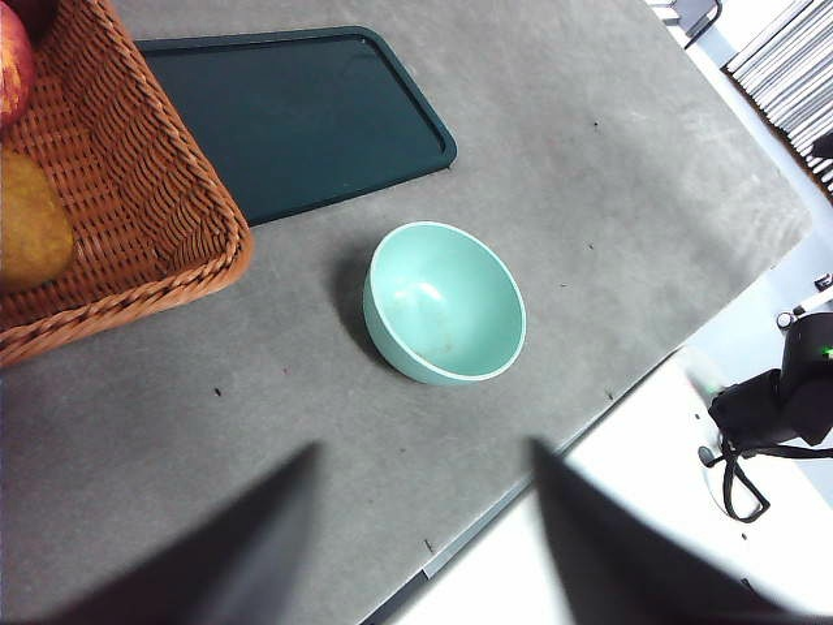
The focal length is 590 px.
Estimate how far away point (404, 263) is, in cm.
43.0
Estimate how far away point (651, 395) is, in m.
0.532
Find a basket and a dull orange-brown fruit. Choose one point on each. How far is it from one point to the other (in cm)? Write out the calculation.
Basket: at (163, 237), depth ≈ 35.7 cm
Dull orange-brown fruit: at (35, 253), depth ≈ 28.8 cm
Difference across the image ≈ 3.5 cm
Depth difference = 35.7 - 28.8 = 6.9 cm
Straight-line distance = √(difference across the image² + depth difference²) = √(3.5² + 6.9²) = 7.7 cm
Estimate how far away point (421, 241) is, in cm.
42.2
